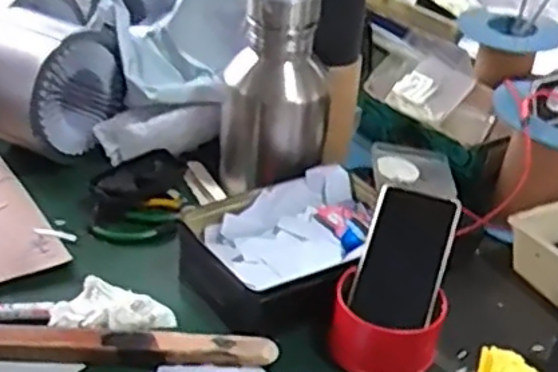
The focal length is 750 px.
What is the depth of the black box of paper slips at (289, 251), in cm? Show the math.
Edge pixels: (179, 251), (363, 251)
Physical size ~ 18.7 cm
Apparent size = 363 - 179 = 184 px
Distance = focal length * physical size / apparent size = 750 * 18.7 / 184 = 76.2 cm
